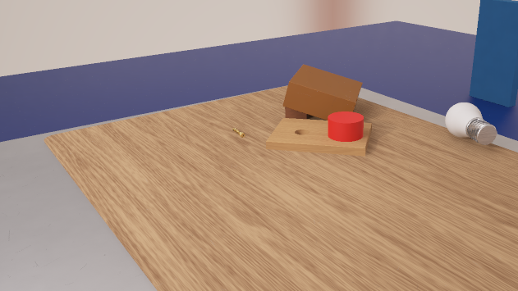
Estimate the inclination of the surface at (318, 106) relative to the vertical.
0 deg
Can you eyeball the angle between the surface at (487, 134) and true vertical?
0 deg
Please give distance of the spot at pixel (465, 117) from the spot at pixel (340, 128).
15.0 centimetres
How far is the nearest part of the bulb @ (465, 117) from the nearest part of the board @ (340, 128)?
9.1 centimetres
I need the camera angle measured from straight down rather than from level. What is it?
68 deg
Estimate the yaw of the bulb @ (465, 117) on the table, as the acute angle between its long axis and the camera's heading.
8 deg
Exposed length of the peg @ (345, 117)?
2.3 centimetres
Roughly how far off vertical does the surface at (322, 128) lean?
90 deg
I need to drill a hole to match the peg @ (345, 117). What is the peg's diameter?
4.3 centimetres
